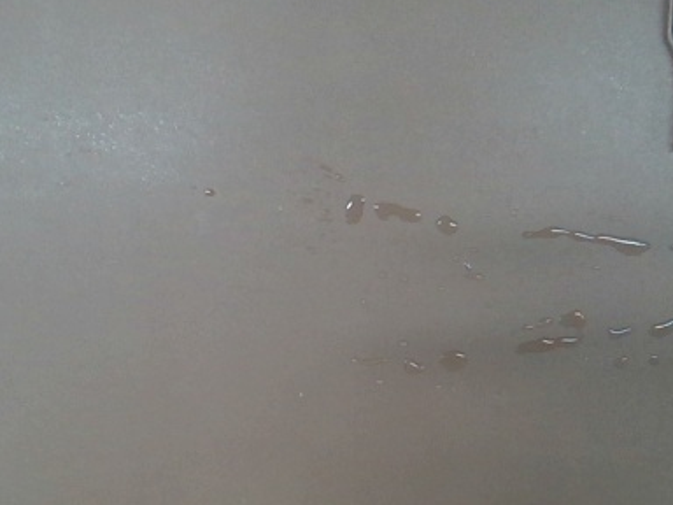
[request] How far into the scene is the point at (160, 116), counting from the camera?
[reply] Approximately 58.3 cm.
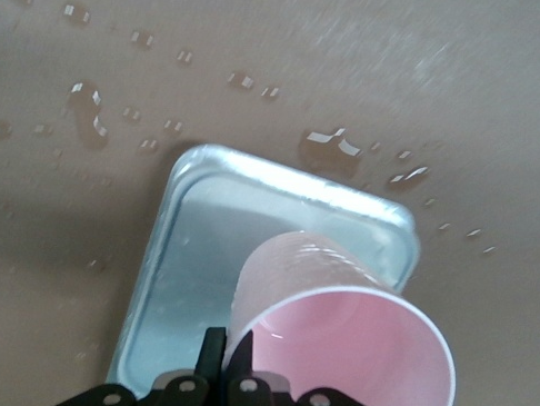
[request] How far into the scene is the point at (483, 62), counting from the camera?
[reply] Approximately 25.5 cm.
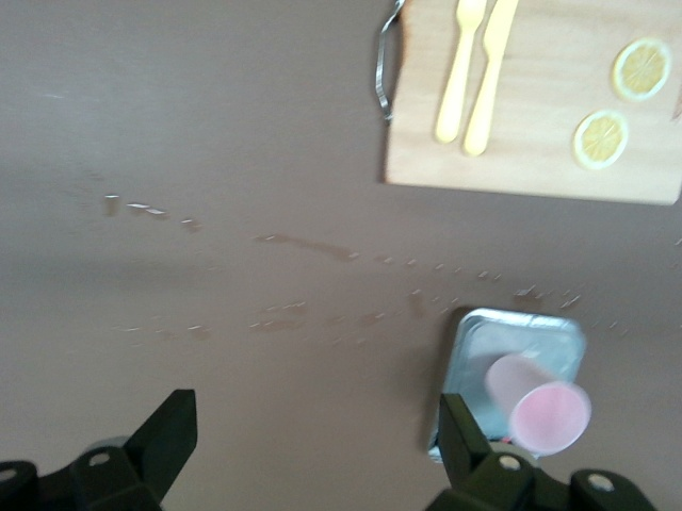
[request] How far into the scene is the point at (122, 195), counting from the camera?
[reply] Approximately 42.2 cm.
